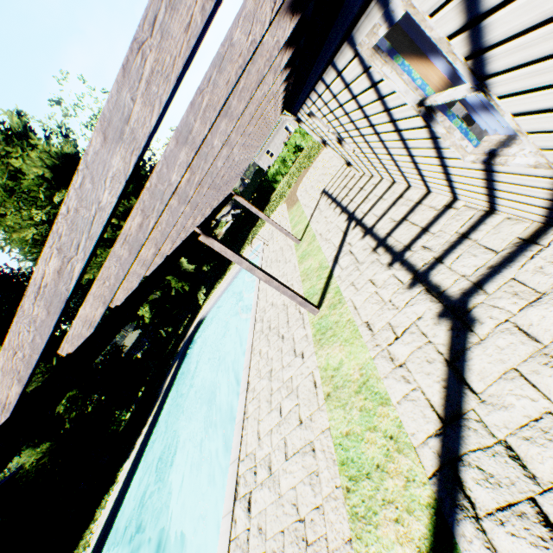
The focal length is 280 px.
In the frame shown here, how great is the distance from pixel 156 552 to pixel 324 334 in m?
13.0

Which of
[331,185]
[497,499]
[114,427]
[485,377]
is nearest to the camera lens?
[497,499]

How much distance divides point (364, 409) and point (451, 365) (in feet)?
3.92

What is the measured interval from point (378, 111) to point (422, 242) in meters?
2.04

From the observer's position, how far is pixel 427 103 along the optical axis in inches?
95.5

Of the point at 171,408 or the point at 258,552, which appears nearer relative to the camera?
the point at 258,552

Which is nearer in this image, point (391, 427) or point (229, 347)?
point (391, 427)

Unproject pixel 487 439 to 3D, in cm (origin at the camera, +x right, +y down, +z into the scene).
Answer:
(171, 132, 224)

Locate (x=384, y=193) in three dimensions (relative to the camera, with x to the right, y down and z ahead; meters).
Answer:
(2.55, -1.98, 6.57)

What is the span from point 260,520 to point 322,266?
5143 millimetres

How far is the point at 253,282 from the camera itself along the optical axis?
61.8ft

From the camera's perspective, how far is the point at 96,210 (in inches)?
42.8

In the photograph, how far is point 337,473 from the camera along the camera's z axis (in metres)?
3.24

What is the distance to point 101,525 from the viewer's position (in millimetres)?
10891

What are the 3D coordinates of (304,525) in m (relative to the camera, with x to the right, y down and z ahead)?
(0.33, 2.89, 3.21)

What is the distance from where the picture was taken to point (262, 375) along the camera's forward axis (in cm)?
648

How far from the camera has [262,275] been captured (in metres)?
5.54

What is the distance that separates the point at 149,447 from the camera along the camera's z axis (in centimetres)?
1392

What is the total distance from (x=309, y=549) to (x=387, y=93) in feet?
16.0

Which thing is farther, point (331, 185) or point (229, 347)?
point (229, 347)

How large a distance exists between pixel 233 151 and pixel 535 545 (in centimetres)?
465

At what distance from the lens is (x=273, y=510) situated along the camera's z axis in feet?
12.3

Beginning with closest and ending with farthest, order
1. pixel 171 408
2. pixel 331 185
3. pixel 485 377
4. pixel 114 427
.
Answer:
pixel 485 377
pixel 331 185
pixel 171 408
pixel 114 427
